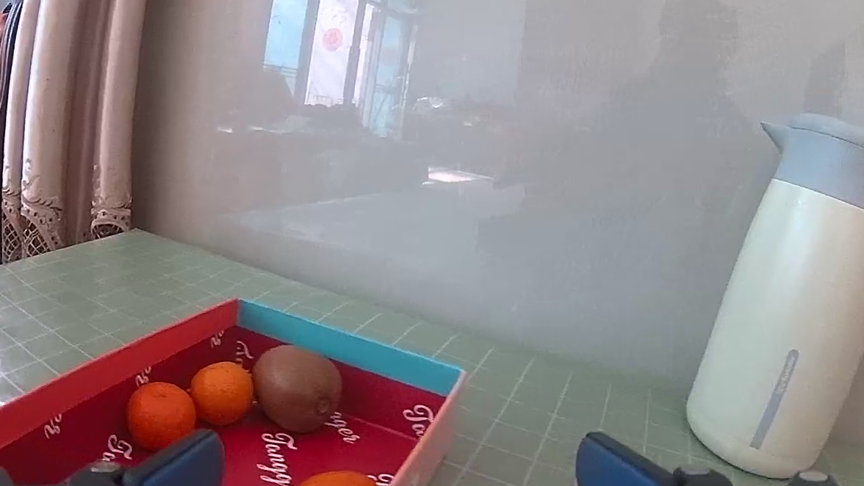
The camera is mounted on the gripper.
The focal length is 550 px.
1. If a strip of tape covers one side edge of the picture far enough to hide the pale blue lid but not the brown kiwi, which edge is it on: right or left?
right
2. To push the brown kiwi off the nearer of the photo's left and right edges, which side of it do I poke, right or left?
right
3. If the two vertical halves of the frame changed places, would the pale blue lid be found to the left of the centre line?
yes
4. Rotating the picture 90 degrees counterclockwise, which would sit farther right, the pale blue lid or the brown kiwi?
the brown kiwi
